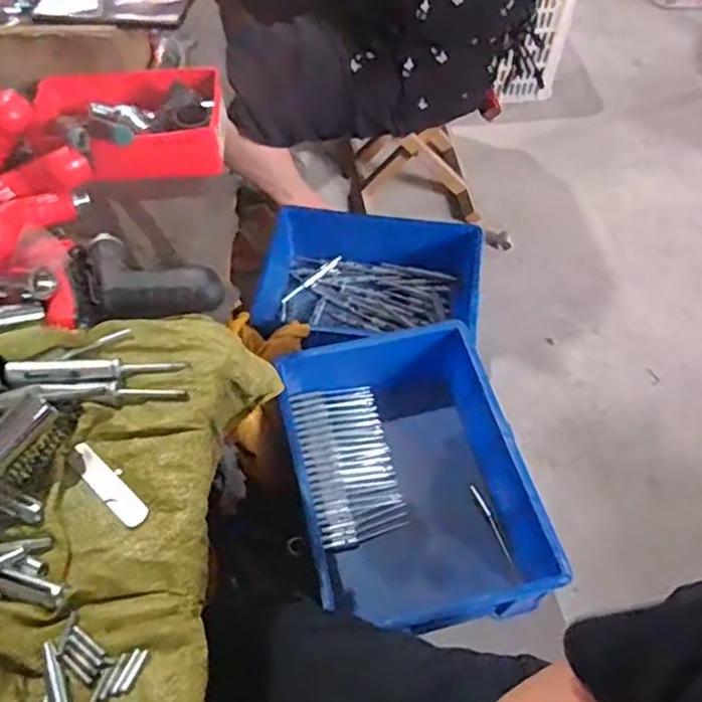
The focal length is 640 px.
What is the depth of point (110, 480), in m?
0.486
